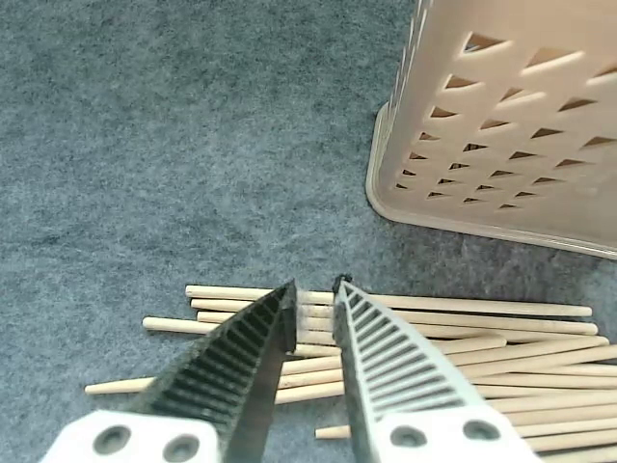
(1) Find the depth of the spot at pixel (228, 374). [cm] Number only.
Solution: 9.6
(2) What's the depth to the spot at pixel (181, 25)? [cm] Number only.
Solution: 26.4
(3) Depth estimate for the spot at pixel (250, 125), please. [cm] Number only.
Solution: 24.3
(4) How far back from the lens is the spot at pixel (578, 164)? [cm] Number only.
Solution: 14.6
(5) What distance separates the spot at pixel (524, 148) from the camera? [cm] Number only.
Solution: 14.2
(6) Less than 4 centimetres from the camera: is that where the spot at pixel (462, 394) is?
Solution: No.
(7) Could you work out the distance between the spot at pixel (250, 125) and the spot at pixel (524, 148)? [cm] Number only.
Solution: 14.7
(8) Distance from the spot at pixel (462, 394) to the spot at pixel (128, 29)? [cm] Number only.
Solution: 27.4
